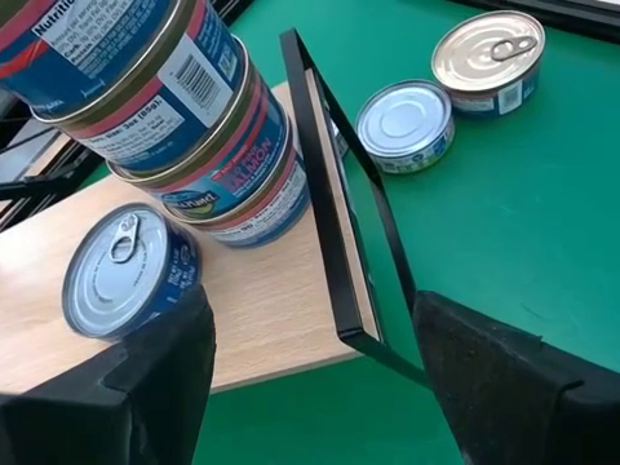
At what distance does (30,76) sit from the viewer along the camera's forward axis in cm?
12.9

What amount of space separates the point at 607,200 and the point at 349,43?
32.8 cm

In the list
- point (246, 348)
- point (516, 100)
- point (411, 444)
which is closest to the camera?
point (246, 348)

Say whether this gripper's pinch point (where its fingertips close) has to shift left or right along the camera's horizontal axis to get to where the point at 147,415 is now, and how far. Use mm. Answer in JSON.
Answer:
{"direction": "left", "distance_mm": 27}

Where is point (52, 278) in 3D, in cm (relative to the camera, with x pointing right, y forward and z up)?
(-20.3, 31.5, -3.6)

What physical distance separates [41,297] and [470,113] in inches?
15.36

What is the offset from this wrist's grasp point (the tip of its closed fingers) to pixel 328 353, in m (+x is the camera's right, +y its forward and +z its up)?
(0.007, 0.088, -0.037)

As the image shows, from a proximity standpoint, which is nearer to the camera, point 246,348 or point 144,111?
point 144,111

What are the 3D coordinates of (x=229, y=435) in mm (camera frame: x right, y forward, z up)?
(-70, 358, -176)

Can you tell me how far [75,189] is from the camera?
633 mm

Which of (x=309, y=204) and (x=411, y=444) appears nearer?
(x=309, y=204)

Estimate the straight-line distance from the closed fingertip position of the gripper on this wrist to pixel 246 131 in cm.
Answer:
9.8

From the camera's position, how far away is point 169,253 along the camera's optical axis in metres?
0.23

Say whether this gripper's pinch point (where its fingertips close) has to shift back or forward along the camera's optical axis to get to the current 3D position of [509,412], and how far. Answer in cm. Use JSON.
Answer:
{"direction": "back", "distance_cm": 3.7}

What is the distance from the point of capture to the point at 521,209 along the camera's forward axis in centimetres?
34.3

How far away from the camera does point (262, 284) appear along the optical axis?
22.9cm

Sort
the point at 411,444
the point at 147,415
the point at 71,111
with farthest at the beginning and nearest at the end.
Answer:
the point at 411,444 → the point at 71,111 → the point at 147,415

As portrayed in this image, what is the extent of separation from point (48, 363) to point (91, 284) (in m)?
0.08

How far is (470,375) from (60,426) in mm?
70

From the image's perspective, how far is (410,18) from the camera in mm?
488

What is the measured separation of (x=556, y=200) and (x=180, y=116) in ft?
0.97

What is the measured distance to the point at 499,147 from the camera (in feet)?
1.23

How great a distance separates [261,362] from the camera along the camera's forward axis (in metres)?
0.21

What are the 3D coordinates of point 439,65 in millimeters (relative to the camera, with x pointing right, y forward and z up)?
(114, 384, 148)

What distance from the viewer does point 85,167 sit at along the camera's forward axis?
0.63m

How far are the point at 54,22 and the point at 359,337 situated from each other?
0.489 feet

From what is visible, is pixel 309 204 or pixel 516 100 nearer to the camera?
pixel 309 204
